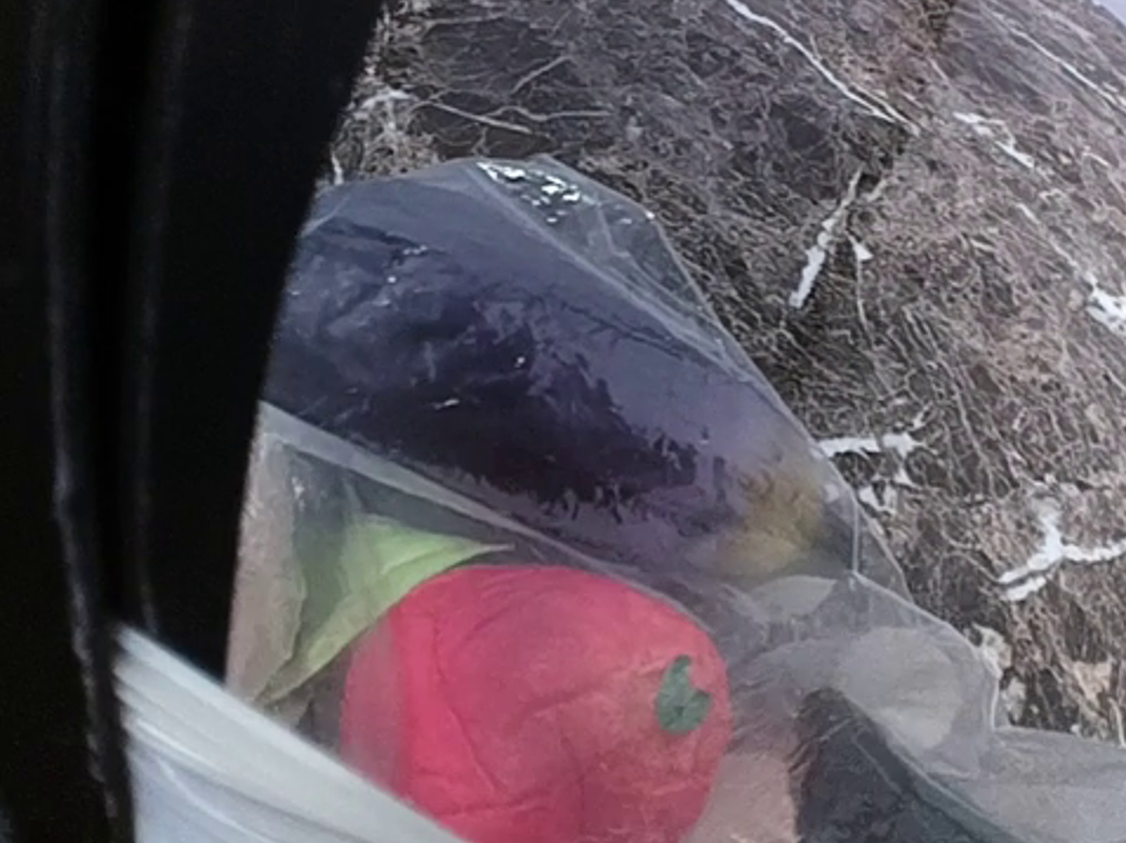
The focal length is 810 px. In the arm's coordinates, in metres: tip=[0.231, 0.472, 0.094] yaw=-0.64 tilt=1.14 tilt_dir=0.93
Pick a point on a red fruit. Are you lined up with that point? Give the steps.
Red fruit: pixel (519, 705)
Spot straight below the gripper: (489, 771)
Offset right in the image ≈ 0.005 m
Offset up in the image ≈ 0.011 m
Image right, in the arm's axes = (cos(yaw), sin(yaw)) = (cos(-0.64), sin(-0.64)) = (0.802, -0.597)
Image up, in the arm's axes = (-sin(yaw), cos(yaw)) = (0.597, 0.802)
Move = offset right × image right + offset up × image up = 0.005 × (0.802, -0.597) + 0.011 × (0.597, 0.802) = (0.011, 0.006) m
Goal = tip + move = (0.231, 0.472) + (0.011, 0.006) = (0.242, 0.478) m
Distance to move = √(0.011² + 0.006²) = 0.013 m
Lined up (within 0.02 m)? 0.013 < 0.02, so yes
